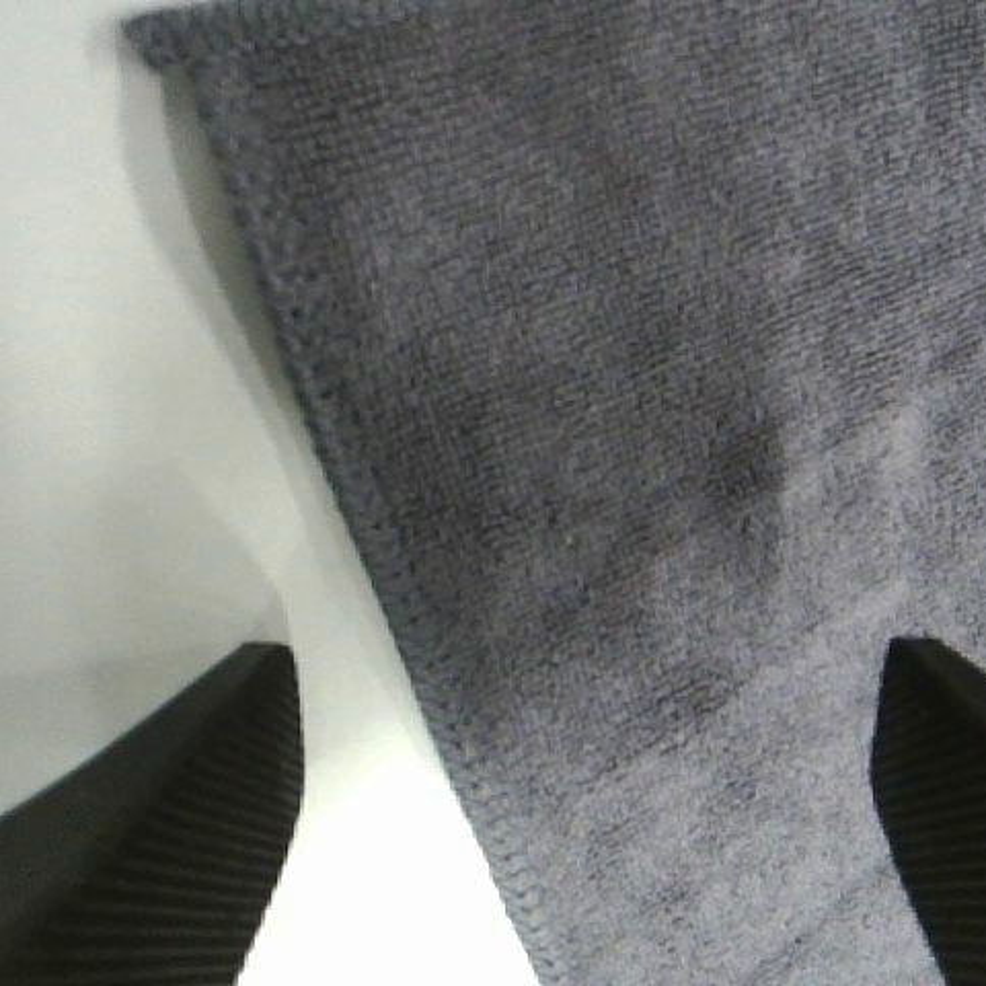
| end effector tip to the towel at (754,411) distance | 5.0 centimetres |
